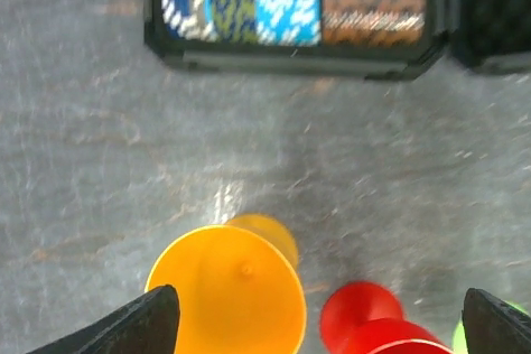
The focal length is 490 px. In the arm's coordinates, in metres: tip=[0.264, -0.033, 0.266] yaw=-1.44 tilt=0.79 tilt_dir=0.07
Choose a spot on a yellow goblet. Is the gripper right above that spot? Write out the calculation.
Yellow goblet: at (225, 322)
Where the gripper would land: (308, 232)
Offset right in the image ≈ -0.047 m
Offset up in the image ≈ -0.035 m
Image right, in the arm's axes = (cos(yaw), sin(yaw)) = (cos(-1.44), sin(-1.44)) = (0.130, -0.991)
Image up, in the arm's axes = (-sin(yaw), cos(yaw)) = (0.991, 0.130)
Move = offset right × image right + offset up × image up = -0.047 × (0.130, -0.991) + (-0.035) × (0.991, 0.130) = (-0.041, 0.042) m
Target = tip + move = (0.264, -0.033) + (-0.041, 0.042) = (0.223, 0.009) m
Distance to move = √((-0.041)² + 0.042²) = 0.059 m
Lined up (within 0.02 m)? 0.059 ≥ 0.02, so no
